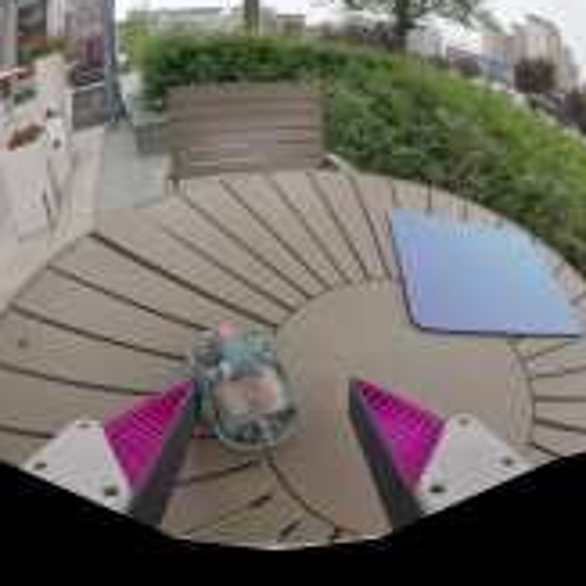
* **the spot at pixel column 443, row 159 camera distance:** 5.4 feet
* **the spot at pixel column 386, row 23 camera distance:** 12.9 feet
* **the spot at pixel column 282, row 109 camera distance:** 2.8 feet
* **the spot at pixel column 307, row 59 camera distance:** 9.0 feet
* **the spot at pixel column 203, row 145 camera distance:** 2.7 feet
* **the spot at pixel column 253, row 483 camera distance:** 0.5 feet
* **real distance the spot at pixel column 203, row 145 to the spot at pixel column 30, row 127:** 6.2 feet
* **lens-to-spot at pixel column 30, row 127 distance:** 4.6 feet
